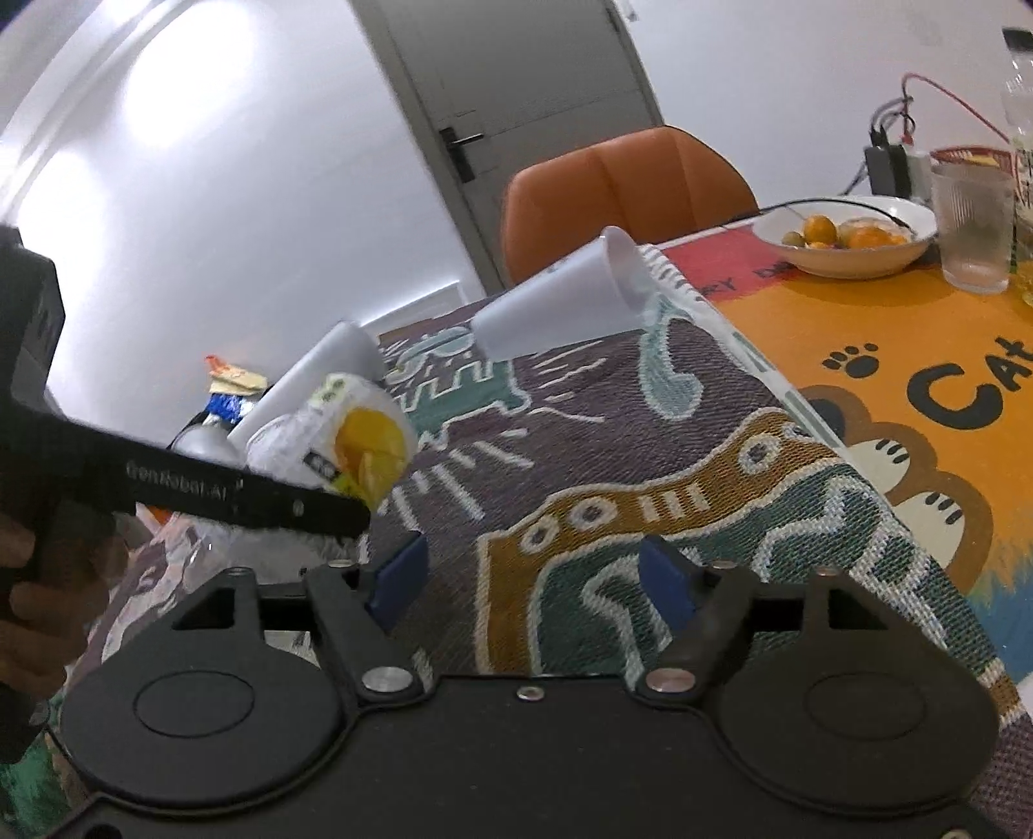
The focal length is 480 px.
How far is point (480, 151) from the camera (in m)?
1.538
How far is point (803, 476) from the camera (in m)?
0.178
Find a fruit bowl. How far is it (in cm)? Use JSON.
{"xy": [866, 263], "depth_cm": 31.4}
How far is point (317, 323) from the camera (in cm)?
182.7
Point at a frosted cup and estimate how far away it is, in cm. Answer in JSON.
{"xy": [597, 292], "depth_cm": 34.5}
